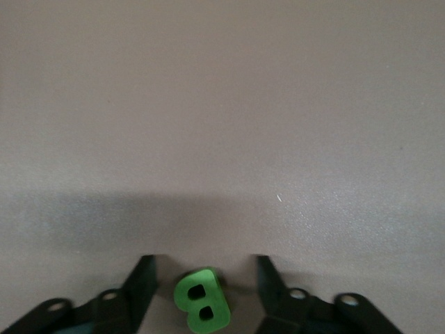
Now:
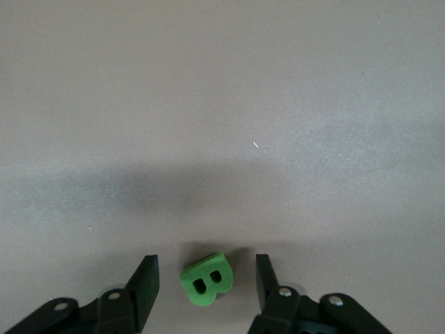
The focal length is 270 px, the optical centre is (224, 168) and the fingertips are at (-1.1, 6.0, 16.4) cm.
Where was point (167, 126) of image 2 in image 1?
[189, 159]
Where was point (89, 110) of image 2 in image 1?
[112, 125]
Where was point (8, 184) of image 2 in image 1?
[4, 184]
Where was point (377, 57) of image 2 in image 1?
[418, 135]
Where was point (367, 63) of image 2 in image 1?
[406, 139]
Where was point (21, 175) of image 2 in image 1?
[21, 177]
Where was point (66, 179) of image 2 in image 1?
[67, 192]
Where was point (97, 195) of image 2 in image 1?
[96, 216]
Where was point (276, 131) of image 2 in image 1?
[303, 188]
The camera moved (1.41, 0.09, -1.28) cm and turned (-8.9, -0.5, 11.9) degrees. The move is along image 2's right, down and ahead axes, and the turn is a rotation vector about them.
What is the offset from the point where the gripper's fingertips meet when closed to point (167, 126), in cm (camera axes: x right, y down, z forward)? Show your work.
Match in image 1: (189, 159)
Lens distortion: small
With the camera's turn undone = (189, 159) rotated by (8.9, 0.5, -11.9) degrees = (185, 124)
Shift in x = 185 − 167 = 18 px
Pixels from centre = 185 − 224 = -39 px
Depth = (focal length × move right − pixels from centre × move ahead) / shift = (270 × 1.41 − (-39) × (-1.28)) / 18 = (380.7 − 49.92) / 18 = 330.78 / 18 = 18.4 cm
Right of the camera = (x − centre x) × depth / focal length = (167 − 224) × 18.4 / 270 = -3.9 cm
Down from the camera = (y − centre y) × depth / focal length = (126 − 168) × 18.4 / 270 = -2.9 cm
From the fingertips = (right, down, depth) − fingertips = (-3.9, -2.9, 18.4) − (-1.1, 6.0, 16.4) = (-2.8, -8.9, 2.0) cm
Would the fingertips close on that exact spot? no
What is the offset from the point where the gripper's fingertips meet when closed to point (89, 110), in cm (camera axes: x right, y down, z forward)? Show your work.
Match in image 1: (112, 125)
Lens distortion: small, but the parallax is too slight for a reliable depth
Depth by eye ≈ 17.9 cm
Right of the camera = (x − centre x) × depth / focal length = (89 − 224) × 17.9 / 270 = -8.9 cm
Down from the camera = (y − centre y) × depth / focal length = (110 − 168) × 17.9 / 270 = -3.8 cm
From the fingertips = (right, down, depth) − fingertips = (-8.9, -3.8, 17.9) − (-1.1, 6.0, 16.4) = (-7.8, -9.8, 1.5) cm
Would the fingertips close on that exact spot? no
